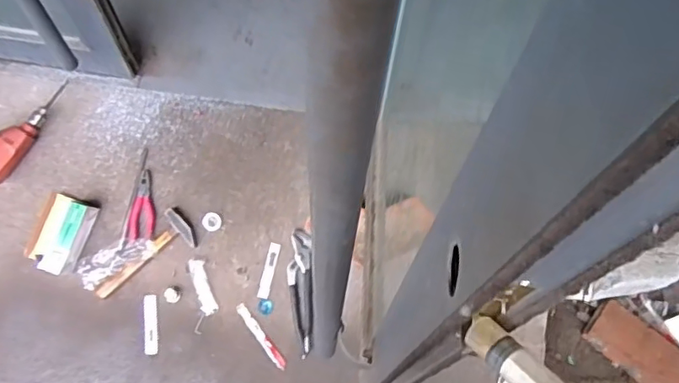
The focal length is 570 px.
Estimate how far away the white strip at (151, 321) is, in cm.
119.7
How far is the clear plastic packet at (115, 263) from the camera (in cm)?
119.7
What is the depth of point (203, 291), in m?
1.209
